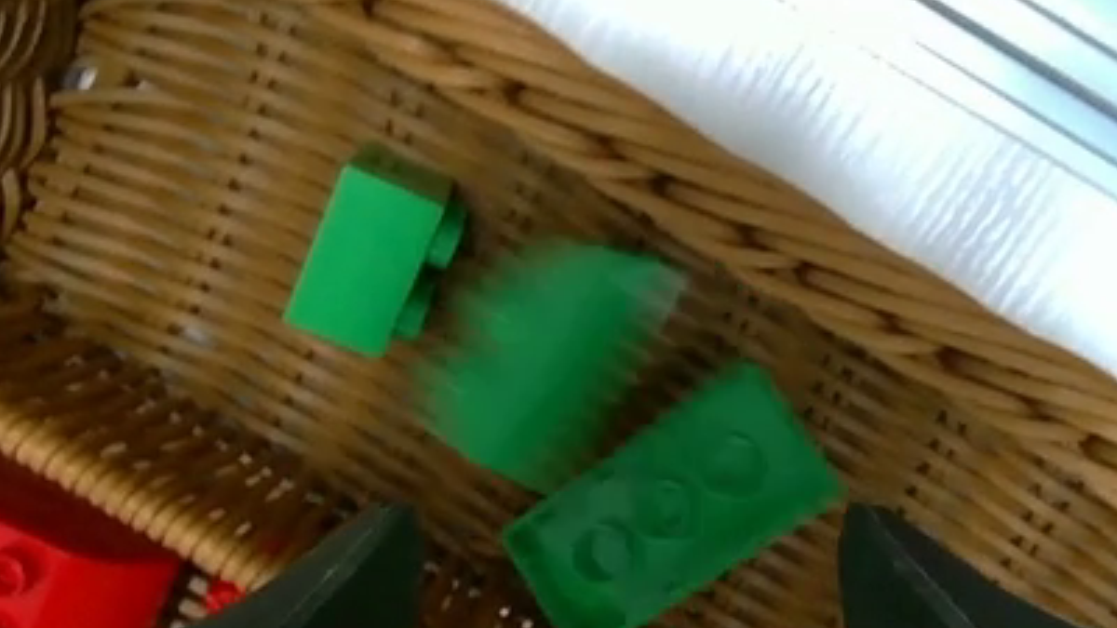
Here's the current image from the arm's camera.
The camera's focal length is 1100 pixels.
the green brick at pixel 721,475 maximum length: 6.2 cm
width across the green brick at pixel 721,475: 3.0 cm
